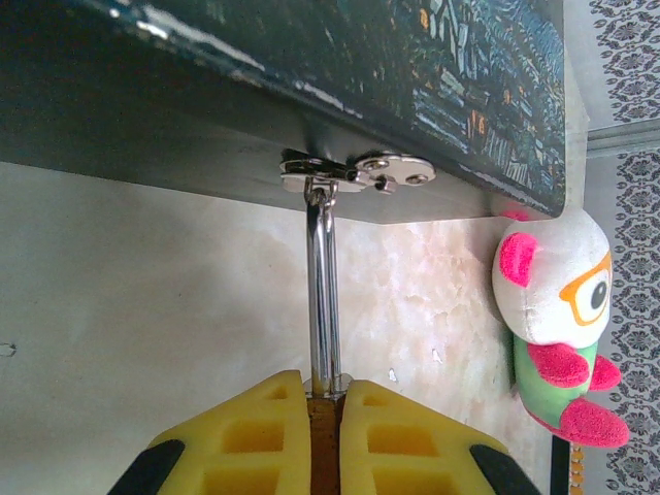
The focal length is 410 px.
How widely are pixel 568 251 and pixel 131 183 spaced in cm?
28.3

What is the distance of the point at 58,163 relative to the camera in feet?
0.316

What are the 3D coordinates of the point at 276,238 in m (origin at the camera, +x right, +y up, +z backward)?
(-0.019, 0.005, -0.163)

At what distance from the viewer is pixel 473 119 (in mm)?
93

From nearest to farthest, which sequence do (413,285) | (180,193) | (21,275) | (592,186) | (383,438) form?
(383,438) → (21,275) → (180,193) → (413,285) → (592,186)

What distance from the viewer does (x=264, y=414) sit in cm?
7.3

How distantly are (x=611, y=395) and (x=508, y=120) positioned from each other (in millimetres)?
673

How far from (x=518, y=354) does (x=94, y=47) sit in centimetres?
38.2

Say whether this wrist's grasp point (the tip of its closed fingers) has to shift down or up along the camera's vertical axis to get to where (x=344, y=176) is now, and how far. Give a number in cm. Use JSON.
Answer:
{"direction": "up", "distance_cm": 5.0}

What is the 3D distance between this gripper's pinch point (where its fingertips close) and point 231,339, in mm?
63

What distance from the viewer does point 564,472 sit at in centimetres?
48.0

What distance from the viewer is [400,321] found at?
23.2 cm

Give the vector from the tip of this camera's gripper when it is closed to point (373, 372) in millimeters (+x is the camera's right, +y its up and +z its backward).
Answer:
(26, -30, -119)

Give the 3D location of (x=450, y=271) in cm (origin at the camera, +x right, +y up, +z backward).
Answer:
(8.8, -1.4, -28.1)

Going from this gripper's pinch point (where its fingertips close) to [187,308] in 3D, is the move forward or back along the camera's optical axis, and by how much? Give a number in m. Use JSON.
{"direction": "forward", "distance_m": 0.040}

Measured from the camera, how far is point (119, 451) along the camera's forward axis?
0.383 feet

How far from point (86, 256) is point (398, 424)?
0.093 metres

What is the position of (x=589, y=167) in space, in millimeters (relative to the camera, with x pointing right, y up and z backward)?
(496, 155, -748)

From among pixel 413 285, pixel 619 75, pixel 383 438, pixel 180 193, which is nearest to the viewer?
pixel 383 438

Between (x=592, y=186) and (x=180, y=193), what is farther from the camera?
(x=592, y=186)

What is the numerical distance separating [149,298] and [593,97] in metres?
0.783

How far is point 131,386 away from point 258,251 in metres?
0.063

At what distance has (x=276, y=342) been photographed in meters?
0.162

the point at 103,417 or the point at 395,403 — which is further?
the point at 103,417

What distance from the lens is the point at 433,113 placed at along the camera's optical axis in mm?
78

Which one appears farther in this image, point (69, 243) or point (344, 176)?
point (69, 243)

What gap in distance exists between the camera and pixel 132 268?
12.1cm
